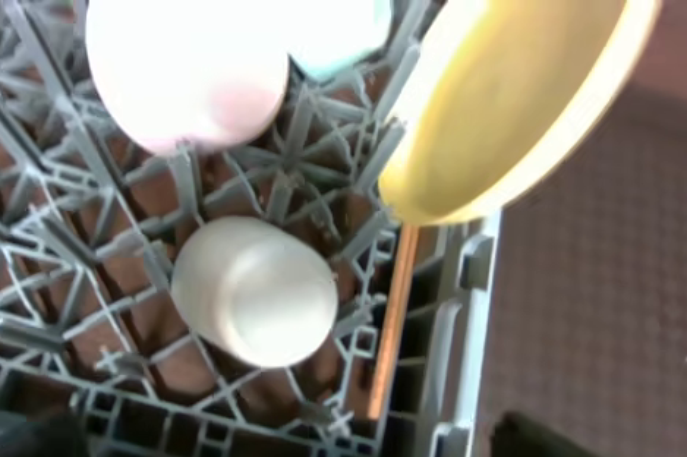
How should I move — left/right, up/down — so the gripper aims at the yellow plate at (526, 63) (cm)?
Right: 12.7cm and up: 5.8cm.
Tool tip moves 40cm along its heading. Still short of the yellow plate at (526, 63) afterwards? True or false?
False.
